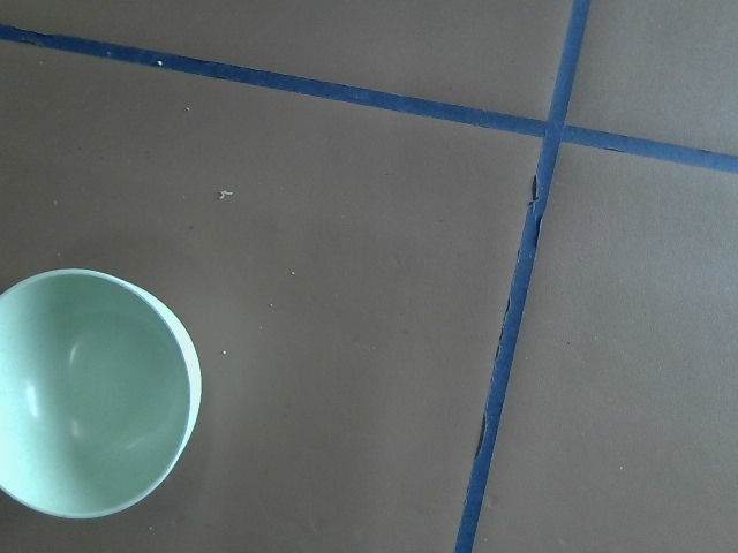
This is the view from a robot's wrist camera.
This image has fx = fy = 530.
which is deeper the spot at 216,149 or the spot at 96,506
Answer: the spot at 216,149
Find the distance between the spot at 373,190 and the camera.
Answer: 0.332 m
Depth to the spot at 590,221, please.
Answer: 0.322 m
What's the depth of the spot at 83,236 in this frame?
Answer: 0.345 m
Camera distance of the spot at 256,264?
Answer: 0.337 m
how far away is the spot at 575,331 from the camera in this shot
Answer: 0.323 m
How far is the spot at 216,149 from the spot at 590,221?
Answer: 0.237 m
